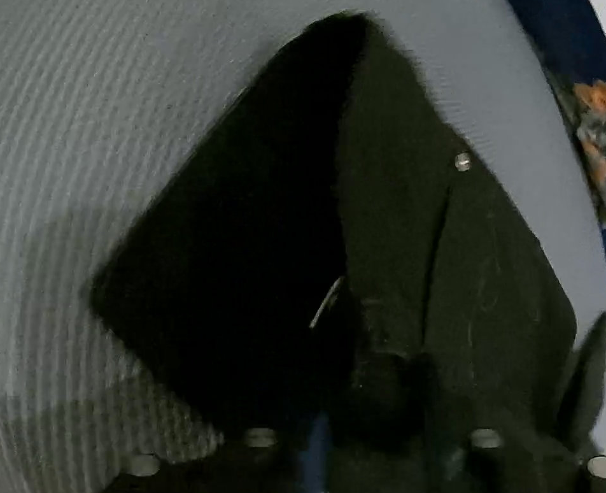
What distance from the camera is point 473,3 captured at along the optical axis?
356 mm

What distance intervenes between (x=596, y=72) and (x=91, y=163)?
61.4 centimetres

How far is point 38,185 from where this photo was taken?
128 millimetres

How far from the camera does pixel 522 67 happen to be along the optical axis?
0.414 metres

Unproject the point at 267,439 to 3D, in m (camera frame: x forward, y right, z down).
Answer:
(0.080, -0.009, 0.043)

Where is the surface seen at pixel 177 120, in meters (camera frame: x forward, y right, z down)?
(0.170, -0.060, -0.058)

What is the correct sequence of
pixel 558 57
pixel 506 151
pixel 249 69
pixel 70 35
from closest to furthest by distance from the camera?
pixel 70 35 → pixel 249 69 → pixel 506 151 → pixel 558 57

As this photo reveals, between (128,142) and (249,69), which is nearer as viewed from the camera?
(128,142)

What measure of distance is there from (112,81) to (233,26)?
0.075 metres

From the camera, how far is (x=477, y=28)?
349mm

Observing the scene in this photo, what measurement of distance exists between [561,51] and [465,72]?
0.264 meters

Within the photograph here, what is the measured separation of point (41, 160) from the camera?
0.129 metres

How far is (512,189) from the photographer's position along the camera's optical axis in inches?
13.84

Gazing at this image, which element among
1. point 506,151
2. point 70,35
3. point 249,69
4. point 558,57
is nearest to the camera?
point 70,35

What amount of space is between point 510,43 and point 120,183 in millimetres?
477

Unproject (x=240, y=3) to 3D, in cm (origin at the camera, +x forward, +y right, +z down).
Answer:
(19.3, -4.1, -13.8)

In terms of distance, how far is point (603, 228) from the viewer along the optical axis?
1.874 feet

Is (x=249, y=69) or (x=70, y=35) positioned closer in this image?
(x=70, y=35)

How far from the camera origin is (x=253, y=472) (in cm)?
7.0

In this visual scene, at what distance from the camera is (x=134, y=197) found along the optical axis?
15.3cm

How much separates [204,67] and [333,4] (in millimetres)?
115

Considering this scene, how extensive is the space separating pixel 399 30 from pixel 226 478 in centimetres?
30.9

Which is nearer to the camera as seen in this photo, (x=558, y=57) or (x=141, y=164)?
(x=141, y=164)
